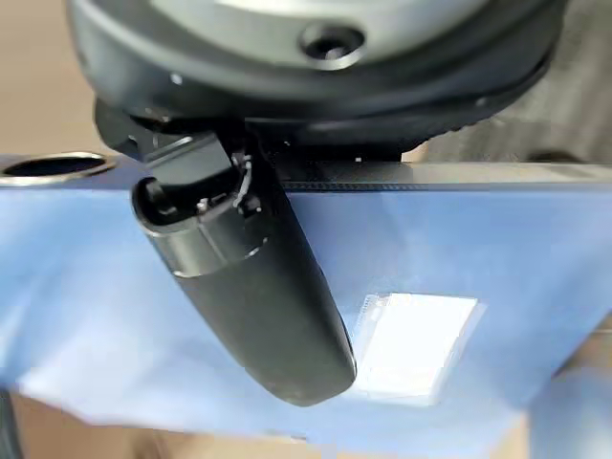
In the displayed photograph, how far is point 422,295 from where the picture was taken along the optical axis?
11.4 cm

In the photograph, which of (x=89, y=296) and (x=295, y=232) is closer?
(x=295, y=232)

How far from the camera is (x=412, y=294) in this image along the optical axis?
11.4 centimetres

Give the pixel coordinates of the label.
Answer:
(417, 344)

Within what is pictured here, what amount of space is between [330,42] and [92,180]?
9.3 centimetres

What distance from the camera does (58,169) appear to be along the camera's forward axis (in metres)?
0.11

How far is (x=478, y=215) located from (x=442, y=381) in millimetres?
95

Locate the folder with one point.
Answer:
(497, 249)

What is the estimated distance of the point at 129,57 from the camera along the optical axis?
43 millimetres

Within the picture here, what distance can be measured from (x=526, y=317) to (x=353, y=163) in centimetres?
9.8

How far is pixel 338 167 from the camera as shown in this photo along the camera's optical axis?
0.316 ft

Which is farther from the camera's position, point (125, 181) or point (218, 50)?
point (125, 181)

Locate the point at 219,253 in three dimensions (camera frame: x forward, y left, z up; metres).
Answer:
(0.055, 0.016, -0.003)

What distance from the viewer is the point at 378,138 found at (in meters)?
0.07

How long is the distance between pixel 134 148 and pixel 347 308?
9.0 cm

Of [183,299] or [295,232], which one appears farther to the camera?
[183,299]

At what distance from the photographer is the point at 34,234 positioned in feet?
0.34

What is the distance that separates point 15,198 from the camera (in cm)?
9.7

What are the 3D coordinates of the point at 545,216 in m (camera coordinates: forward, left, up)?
(0.092, -0.077, 0.007)
